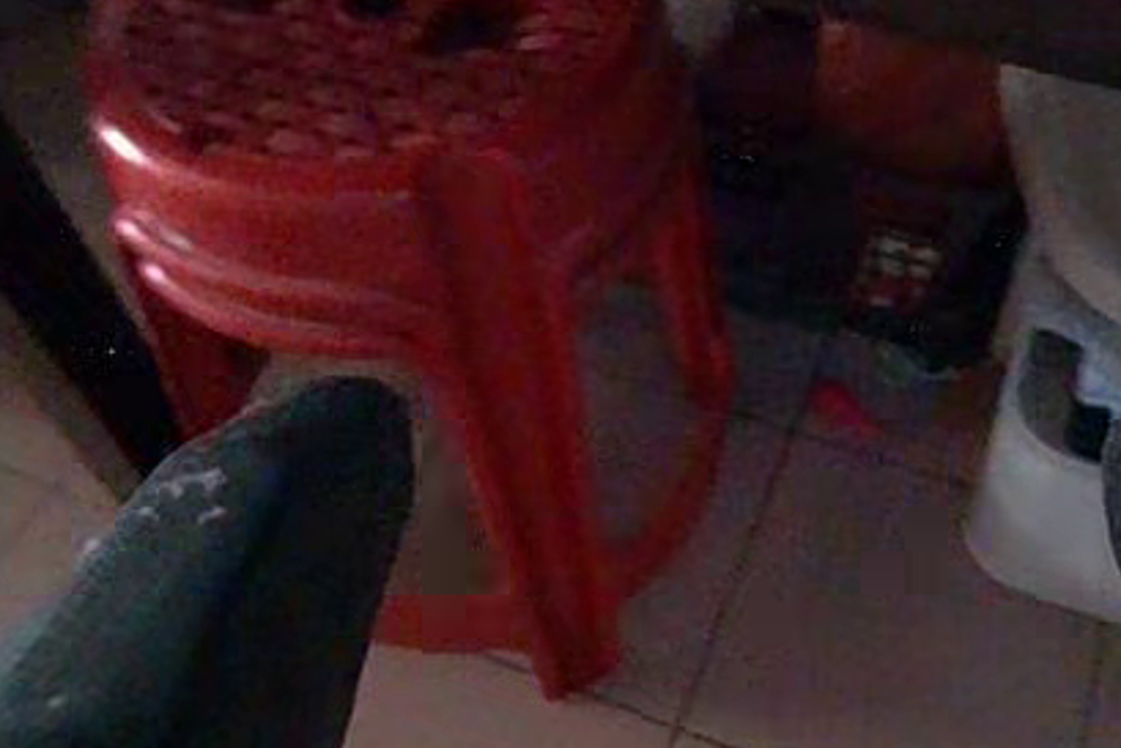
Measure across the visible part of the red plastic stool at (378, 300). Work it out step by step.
Real span ≈ 36.0 cm
Edge pixels: (152, 334), (705, 253)
Span in the image = √((705 − 152)² + (334 − 253)²) = 559 px
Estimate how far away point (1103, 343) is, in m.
0.679
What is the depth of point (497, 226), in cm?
50.8
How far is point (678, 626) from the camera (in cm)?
85.5
